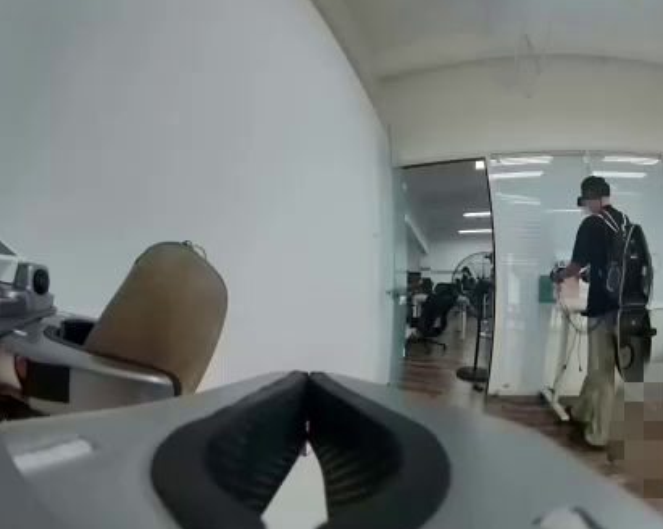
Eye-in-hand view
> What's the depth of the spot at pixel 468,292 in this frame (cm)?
300.4 centimetres
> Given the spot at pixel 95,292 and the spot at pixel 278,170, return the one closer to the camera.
the spot at pixel 95,292
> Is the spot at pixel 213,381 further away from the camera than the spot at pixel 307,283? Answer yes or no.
no
